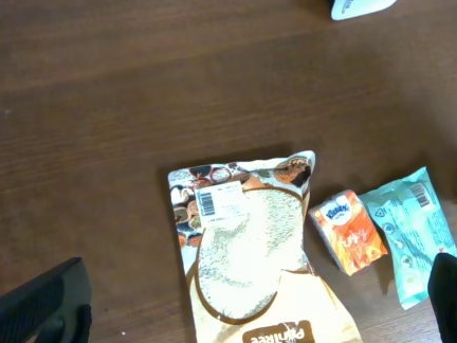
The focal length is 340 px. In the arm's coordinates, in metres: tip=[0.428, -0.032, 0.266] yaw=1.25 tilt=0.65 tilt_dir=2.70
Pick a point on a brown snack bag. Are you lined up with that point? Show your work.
Brown snack bag: pixel (244, 248)
Where the gripper would land, going straight down: (236, 235)
Error right in the image ≈ 0.009 m
Error up in the image ≈ -0.013 m
Image right, in the arm's axes = (cos(yaw), sin(yaw)) = (cos(1.25), sin(1.25)) = (0.315, 0.949)
Image up, in the arm's axes = (-sin(yaw), cos(yaw)) = (-0.949, 0.315)
Move = error right × image right + error up × image up = 0.009 × (0.315, 0.949) + (-0.013) × (-0.949, 0.315) = (0.015, 0.004) m
Target = tip + move = (0.428, -0.032) + (0.015, 0.004) = (0.443, -0.028) m
Length of the move = √(0.015² + 0.004²) = 0.016 m
Lined up (within 0.02 m)? 0.016 < 0.02, so yes
